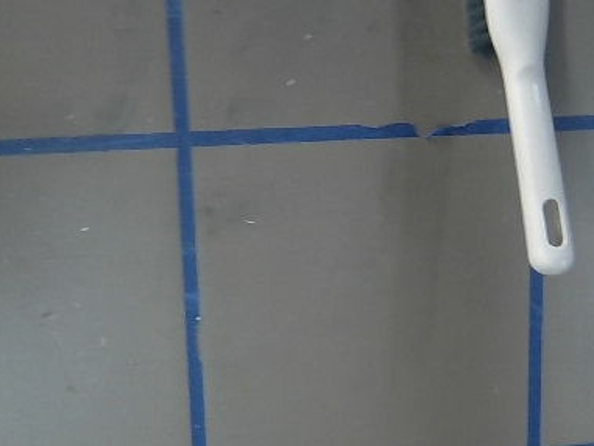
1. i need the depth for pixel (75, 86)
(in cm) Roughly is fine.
Around 46 centimeters
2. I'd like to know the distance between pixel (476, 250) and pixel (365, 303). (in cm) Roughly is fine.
Around 8 centimeters
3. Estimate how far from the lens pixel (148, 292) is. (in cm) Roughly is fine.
Around 48 centimeters
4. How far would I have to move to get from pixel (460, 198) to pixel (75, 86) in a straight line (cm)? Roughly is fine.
Around 26 centimeters
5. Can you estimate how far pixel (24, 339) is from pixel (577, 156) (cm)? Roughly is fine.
Around 39 centimeters
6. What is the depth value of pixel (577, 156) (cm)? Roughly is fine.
Around 49 centimeters
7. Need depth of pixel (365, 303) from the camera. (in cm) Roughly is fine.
Around 49 centimeters
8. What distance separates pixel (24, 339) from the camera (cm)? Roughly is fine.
Around 48 centimeters
